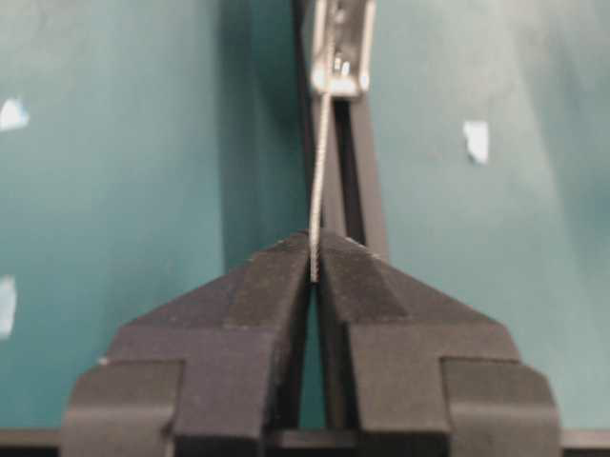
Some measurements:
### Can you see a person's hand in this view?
No, there is no person's hand in view.

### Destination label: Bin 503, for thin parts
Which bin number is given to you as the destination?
Bin 503

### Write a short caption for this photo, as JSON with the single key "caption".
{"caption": "A thin pale strand and a shiny metal fitting above dark gripper fingers, against a teal surface"}

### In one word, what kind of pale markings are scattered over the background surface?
Spots

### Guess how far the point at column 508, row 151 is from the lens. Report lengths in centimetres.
The depth is 24.8cm.

